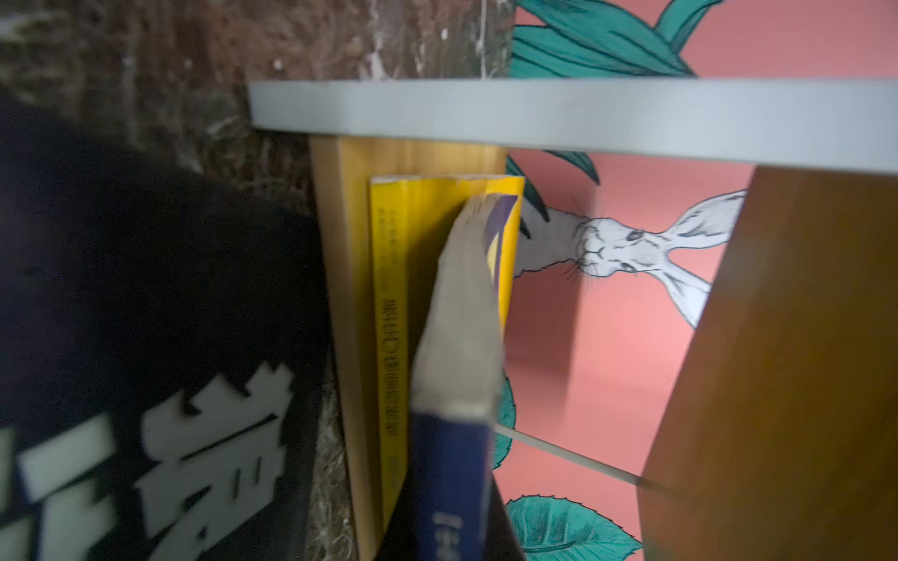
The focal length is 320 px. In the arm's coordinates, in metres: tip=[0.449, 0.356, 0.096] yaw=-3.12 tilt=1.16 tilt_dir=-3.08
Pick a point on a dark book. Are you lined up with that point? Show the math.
Dark book: pixel (166, 330)
Spot straight below the gripper: (293, 411)
Error right in the image ≈ -0.027 m
Error up in the image ≈ 0.048 m
Image right, in the arm's axes = (cos(yaw), sin(yaw)) = (cos(-3.12), sin(-3.12)) = (-1.000, -0.022)
Image up, in the arm's axes = (-sin(yaw), cos(yaw)) = (0.022, -1.000)
Move = error right * image right + error up * image up = -0.027 * (-1.000, -0.022) + 0.048 * (0.022, -1.000) = (0.028, -0.047) m
Goal = tip + move = (0.449, 0.356) + (0.028, -0.047) = (0.477, 0.309) m
Length of the move = sqrt(0.028^2 + (-0.047)^2) = 0.055 m
Lined up (within 0.02 m)? 0.055 >= 0.02, so no
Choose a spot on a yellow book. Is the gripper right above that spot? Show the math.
Yellow book: pixel (416, 205)
Spot straight below the gripper: (293, 411)
Error right in the image ≈ 0.036 m
Error up in the image ≈ 0.065 m
Image right, in the arm's axes = (cos(yaw), sin(yaw)) = (cos(-3.12), sin(-3.12)) = (-1.000, -0.022)
Image up, in the arm's axes = (-sin(yaw), cos(yaw)) = (0.022, -1.000)
Move = error right * image right + error up * image up = 0.036 * (-1.000, -0.022) + 0.065 * (0.022, -1.000) = (-0.035, -0.066) m
Goal = tip + move = (0.449, 0.356) + (-0.035, -0.066) = (0.414, 0.290) m
Length of the move = sqrt((-0.035)^2 + (-0.066)^2) = 0.075 m
Lined up (within 0.02 m)? 0.075 >= 0.02, so no
